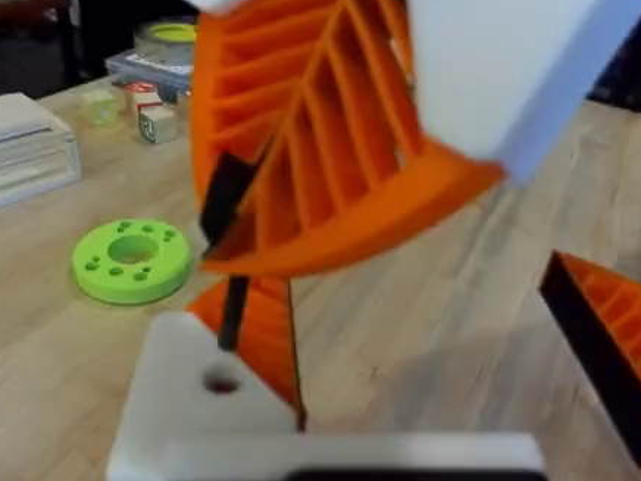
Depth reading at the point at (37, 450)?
29.0 cm
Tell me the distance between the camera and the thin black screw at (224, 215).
14.0 cm
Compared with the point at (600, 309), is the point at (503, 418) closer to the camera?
nope
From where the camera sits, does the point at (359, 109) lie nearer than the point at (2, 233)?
yep
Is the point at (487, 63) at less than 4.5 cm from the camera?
nope
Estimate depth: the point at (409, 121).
10.7 cm
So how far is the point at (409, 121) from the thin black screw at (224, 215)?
5.7 cm
